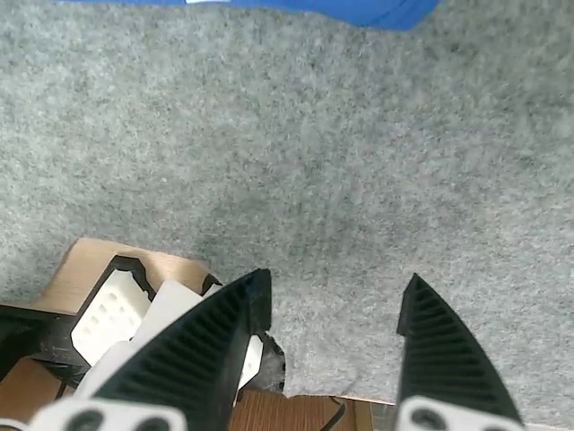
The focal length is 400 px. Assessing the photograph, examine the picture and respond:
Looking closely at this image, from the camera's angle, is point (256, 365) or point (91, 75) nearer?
point (91, 75)

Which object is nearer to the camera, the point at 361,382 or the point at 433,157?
the point at 433,157

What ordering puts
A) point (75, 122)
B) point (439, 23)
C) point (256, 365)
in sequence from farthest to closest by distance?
point (256, 365), point (75, 122), point (439, 23)

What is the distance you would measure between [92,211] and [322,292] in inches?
5.06

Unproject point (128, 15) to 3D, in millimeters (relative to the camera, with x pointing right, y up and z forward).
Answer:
(-68, 82, 166)

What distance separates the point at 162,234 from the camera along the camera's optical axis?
0.696 feet

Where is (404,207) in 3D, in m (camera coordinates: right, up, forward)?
(0.053, 0.004, 0.196)

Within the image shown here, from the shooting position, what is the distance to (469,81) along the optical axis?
0.549 ft

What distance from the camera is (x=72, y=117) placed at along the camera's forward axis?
188 millimetres

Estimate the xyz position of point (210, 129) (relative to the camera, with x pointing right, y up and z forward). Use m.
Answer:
(-0.039, 0.039, 0.185)

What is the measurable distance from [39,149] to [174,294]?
0.326 feet

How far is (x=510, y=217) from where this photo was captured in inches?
7.65

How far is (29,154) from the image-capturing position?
7.82 inches

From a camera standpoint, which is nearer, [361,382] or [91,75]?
[91,75]

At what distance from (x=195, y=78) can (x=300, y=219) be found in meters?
0.08

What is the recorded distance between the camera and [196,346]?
9.5cm

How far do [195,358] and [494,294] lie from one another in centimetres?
17.9

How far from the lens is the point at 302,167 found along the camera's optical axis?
0.625 ft

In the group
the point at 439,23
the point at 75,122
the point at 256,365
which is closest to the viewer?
the point at 439,23

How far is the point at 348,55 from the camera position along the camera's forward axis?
166 mm

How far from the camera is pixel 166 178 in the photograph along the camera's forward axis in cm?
19.7

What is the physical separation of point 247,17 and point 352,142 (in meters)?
0.07

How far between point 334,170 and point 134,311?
132 mm
